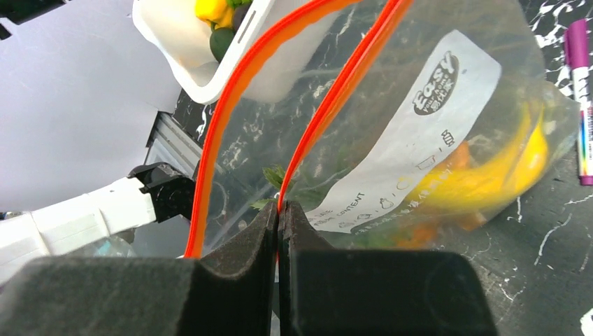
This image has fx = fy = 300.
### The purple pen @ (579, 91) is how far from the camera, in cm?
Looks like 25.8 centimeters.

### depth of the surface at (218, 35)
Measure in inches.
The surface at (218, 35) sits about 19.6 inches away.

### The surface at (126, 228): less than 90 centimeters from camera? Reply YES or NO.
YES.

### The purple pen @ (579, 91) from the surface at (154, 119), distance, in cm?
It comes to 73.7 centimeters.

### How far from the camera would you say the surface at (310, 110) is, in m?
Its depth is about 0.439 meters.

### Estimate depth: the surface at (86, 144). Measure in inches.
Approximately 25.2 inches.

